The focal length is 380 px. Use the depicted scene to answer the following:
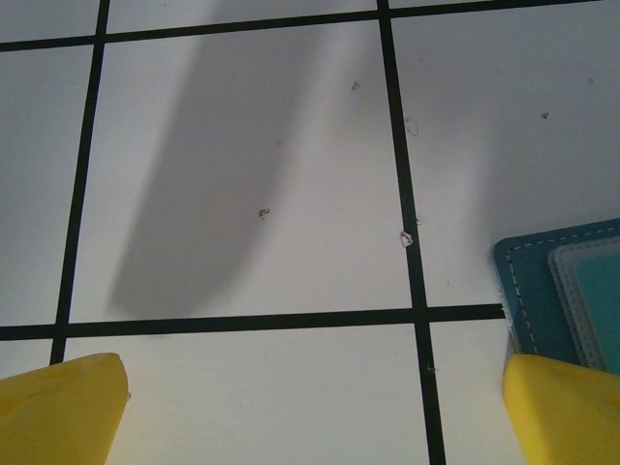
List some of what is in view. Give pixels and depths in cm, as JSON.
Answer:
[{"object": "slate-blue card holder", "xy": [527, 290], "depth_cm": 10.0}]

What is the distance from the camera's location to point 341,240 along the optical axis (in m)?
0.11

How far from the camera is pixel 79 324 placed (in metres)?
0.11

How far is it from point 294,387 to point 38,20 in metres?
0.16

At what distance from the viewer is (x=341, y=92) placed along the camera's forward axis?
122 mm

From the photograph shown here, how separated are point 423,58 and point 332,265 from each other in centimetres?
7.4

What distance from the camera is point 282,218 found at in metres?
0.11

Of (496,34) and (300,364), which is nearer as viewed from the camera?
(300,364)

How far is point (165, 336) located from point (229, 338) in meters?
0.02

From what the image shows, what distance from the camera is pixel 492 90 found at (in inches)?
4.66

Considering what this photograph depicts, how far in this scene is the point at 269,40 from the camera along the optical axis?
12.9cm

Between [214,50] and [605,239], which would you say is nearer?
[605,239]

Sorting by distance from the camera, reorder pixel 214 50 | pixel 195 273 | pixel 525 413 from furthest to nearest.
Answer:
pixel 214 50, pixel 195 273, pixel 525 413

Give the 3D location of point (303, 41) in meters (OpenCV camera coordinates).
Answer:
(-0.002, -0.065, 0.128)

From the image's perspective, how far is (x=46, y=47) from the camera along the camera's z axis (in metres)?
0.14

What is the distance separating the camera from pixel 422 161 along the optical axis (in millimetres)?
113

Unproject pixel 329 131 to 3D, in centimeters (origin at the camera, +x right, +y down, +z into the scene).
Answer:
(0.7, -3.2, 11.8)
